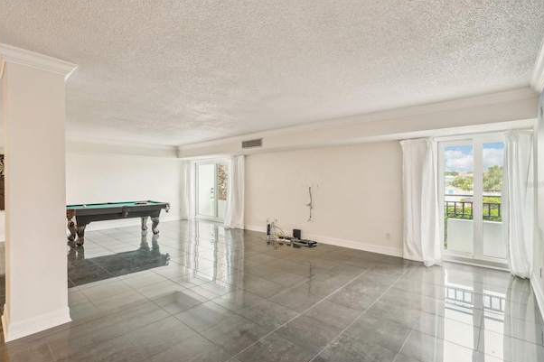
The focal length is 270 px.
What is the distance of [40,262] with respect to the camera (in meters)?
2.55

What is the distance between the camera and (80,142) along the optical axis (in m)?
7.30

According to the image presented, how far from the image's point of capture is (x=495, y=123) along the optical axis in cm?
383

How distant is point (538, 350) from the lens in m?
2.38

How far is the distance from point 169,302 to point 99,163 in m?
6.46

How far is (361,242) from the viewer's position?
227 inches

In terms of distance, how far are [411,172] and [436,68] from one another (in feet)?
8.11

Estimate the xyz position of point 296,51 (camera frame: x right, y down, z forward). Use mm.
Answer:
(228, -1205, 2531)

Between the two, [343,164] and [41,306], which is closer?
[41,306]

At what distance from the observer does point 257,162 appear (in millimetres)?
7887

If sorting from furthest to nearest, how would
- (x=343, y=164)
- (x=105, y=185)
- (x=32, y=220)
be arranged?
(x=105, y=185)
(x=343, y=164)
(x=32, y=220)

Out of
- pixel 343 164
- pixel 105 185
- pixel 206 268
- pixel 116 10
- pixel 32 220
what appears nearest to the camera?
pixel 116 10

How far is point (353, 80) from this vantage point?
130 inches

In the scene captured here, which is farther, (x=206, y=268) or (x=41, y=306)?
(x=206, y=268)

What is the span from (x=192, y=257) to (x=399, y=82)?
441cm

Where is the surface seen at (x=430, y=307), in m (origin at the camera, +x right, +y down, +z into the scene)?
(1.84, 1.47, 3.16)

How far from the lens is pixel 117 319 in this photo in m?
2.82

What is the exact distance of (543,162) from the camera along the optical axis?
3.19 meters

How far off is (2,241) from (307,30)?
8.37 m

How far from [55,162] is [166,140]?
5519mm

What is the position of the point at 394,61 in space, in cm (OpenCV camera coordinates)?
(123, -120, 278)

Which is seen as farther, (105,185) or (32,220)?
(105,185)

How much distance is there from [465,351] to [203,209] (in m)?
8.90
